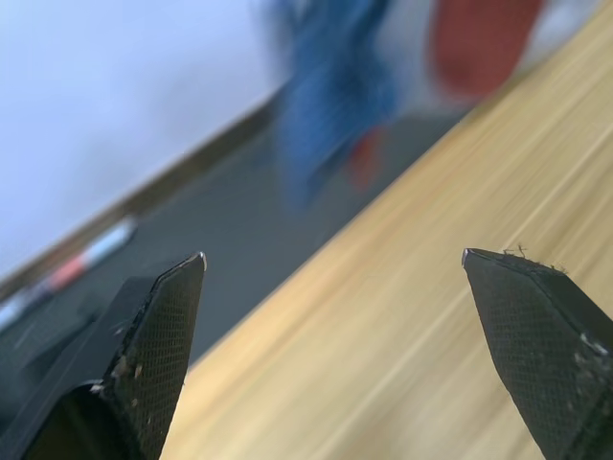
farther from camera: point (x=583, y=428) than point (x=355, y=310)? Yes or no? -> No.
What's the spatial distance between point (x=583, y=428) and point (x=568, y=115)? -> Roughly 34.5 centimeters.
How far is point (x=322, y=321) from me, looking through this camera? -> 25.6 centimeters, roughly.
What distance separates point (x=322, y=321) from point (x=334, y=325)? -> Around 0.9 centimeters, point to point.
